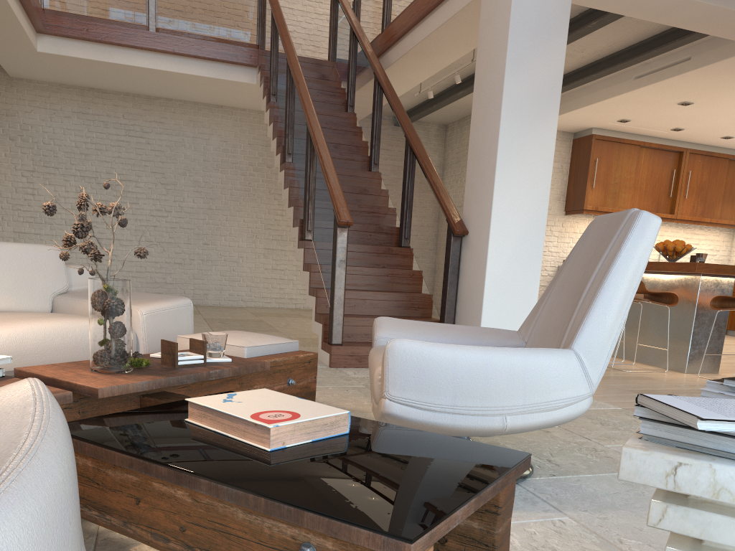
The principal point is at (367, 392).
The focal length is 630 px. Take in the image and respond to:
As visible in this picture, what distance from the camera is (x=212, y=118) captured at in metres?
8.98

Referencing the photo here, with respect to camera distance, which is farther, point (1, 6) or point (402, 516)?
point (1, 6)

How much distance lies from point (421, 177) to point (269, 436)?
445 centimetres

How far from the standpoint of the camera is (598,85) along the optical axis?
24.5 feet

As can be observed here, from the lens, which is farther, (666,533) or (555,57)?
(555,57)

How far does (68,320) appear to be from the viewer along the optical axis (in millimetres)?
2779

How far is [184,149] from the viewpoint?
895 cm

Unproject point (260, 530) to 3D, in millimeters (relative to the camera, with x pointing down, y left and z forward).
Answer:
(254, 196, 1149)

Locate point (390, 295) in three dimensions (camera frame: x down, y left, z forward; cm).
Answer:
(-79, -18, 511)

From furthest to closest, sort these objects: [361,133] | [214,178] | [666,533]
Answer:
[214,178], [361,133], [666,533]

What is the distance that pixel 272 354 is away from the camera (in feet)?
8.68

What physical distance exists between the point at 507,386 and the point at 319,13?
912 centimetres

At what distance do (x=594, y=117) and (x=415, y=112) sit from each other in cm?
252

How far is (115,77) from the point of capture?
787 cm

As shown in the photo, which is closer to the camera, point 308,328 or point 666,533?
point 666,533

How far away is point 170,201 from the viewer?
9.04 m

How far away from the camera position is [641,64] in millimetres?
6735

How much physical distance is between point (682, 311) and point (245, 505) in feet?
17.2

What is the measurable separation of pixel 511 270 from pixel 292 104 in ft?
9.78

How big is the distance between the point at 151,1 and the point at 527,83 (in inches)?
206

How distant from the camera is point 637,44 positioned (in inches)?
241

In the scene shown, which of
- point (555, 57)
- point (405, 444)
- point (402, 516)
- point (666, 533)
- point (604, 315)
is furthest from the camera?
point (555, 57)

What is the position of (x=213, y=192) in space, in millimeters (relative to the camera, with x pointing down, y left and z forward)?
(-2933, 2263, 9196)
